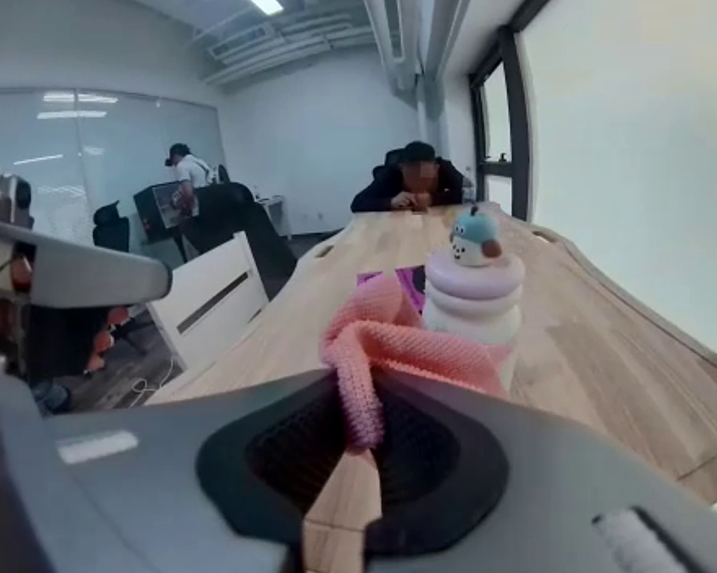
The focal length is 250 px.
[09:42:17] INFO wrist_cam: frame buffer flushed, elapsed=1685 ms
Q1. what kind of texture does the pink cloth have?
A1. a bumpy knitted texture

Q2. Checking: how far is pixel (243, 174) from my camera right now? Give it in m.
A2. 3.53

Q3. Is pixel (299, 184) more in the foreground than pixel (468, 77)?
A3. no

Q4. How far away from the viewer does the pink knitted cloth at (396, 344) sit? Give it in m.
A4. 0.12

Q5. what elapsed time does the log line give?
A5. 1685 ms

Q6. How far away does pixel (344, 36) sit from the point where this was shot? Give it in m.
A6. 2.05

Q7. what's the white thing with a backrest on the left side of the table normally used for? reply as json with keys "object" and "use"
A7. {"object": "chair", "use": "sitting on"}

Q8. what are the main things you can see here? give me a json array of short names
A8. ["wooden table", "cloth", "stacked rounded container with a figure on top", "white chair", "dark office chairs", "two people", "window", "ceiling pipes", "gripper"]

